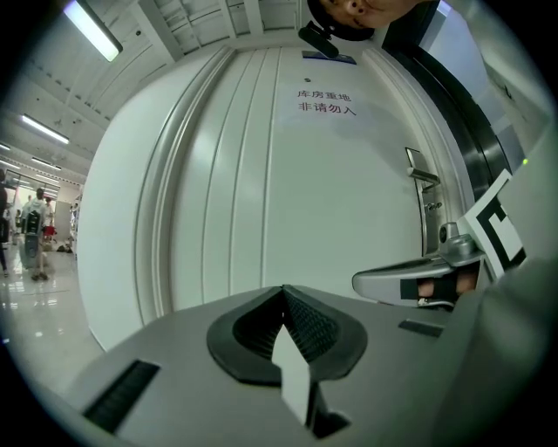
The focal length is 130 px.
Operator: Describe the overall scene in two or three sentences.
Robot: A gripper-mounted fisheye camera faces a large pale panel or door with red Chinese writing on it, inside a brightly lit indoor space. A person's face is partly visible at the top, and fingers can be seen near a grey device on the right. In the background on the left, people stand on a shiny floor.
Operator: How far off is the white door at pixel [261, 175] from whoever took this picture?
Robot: Approx. 311mm
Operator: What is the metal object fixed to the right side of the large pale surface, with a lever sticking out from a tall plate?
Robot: It is a door handle.
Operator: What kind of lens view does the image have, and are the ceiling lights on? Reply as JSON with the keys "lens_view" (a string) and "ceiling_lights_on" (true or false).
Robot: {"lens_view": "fisheye", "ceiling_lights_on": true}
